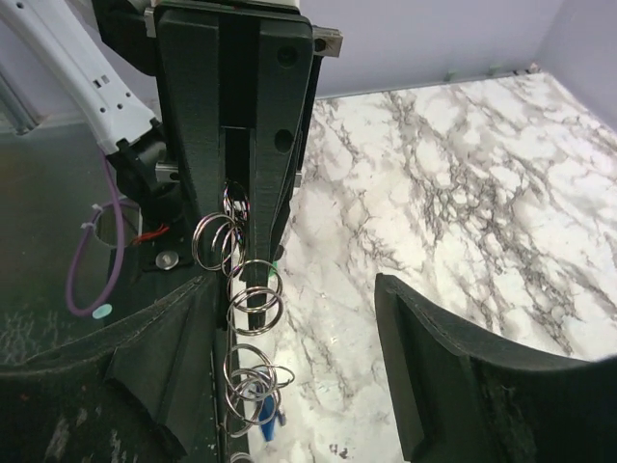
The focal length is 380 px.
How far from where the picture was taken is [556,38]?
0.773m

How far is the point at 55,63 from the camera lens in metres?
0.375

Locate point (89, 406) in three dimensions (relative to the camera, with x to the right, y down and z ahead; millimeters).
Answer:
(-37, 29, 62)

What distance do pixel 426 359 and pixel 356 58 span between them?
76.3 cm

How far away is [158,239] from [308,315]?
0.235m

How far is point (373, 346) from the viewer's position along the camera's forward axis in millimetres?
443

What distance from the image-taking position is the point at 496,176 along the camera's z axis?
0.610 metres

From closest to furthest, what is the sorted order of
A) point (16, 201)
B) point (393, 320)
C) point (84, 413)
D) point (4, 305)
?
point (84, 413) < point (393, 320) < point (4, 305) < point (16, 201)

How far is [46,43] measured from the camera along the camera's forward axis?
14.40 inches

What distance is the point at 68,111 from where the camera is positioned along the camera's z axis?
2.269ft

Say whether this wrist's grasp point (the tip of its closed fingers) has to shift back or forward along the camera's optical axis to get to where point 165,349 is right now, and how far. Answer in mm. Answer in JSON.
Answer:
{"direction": "back", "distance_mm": 56}

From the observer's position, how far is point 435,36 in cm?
74.3

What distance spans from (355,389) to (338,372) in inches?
0.98

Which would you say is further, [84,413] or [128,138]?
[128,138]

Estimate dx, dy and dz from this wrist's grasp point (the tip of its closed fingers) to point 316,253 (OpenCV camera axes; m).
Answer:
(0.013, 0.006, 0.372)

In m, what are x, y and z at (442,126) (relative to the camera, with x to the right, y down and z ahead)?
(0.237, -0.195, 0.682)

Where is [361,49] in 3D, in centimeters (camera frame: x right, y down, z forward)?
(9.7, -36.0, 73.3)

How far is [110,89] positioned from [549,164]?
65.7cm

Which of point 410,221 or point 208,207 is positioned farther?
point 410,221

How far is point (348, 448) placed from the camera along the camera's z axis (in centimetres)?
38.1

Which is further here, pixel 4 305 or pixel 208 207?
pixel 4 305

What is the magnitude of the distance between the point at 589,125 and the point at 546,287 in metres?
0.393

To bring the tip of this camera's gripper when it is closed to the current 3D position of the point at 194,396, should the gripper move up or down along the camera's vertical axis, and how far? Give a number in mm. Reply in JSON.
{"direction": "down", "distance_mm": 30}

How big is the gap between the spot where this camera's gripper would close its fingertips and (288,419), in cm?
30.5

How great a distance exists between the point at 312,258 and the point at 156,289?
0.679ft

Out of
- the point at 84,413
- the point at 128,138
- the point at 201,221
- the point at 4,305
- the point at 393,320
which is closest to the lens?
the point at 84,413

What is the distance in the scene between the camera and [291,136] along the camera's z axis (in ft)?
0.514
